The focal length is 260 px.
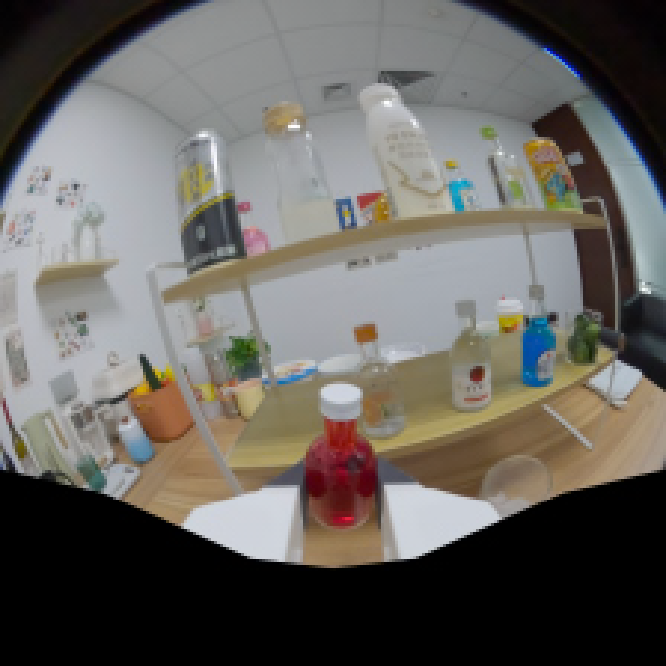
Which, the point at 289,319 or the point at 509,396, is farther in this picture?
the point at 289,319

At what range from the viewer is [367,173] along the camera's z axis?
1.76 metres

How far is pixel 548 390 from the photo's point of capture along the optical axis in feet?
0.60

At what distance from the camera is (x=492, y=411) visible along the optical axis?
19.3 cm

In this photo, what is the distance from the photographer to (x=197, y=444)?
54.8cm

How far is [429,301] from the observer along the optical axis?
6.410 feet

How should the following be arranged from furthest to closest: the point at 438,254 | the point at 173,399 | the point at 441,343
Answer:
1. the point at 441,343
2. the point at 438,254
3. the point at 173,399

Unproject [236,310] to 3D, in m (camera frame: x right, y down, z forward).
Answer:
(-0.766, -0.191, 1.956)

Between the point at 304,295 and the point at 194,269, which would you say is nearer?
the point at 194,269

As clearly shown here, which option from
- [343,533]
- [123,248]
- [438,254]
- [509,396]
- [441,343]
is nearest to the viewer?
[509,396]

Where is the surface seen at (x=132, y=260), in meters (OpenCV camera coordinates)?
(-0.935, -0.348, 0.897)

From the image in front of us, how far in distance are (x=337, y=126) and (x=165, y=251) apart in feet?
5.61

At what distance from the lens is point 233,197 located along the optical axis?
0.19 metres

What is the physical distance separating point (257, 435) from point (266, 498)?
0.19 meters

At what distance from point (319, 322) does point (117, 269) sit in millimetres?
1500

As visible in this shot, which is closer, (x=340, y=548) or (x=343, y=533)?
(x=340, y=548)

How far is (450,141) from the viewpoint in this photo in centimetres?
162.4

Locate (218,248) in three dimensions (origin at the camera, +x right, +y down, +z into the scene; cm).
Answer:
(-8.8, -6.7, 17.9)

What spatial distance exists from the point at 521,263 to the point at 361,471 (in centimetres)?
251.5

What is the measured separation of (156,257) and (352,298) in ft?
4.62

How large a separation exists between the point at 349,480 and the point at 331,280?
192.3 centimetres

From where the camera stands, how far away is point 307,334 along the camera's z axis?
2.06 metres

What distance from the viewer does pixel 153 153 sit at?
948 mm
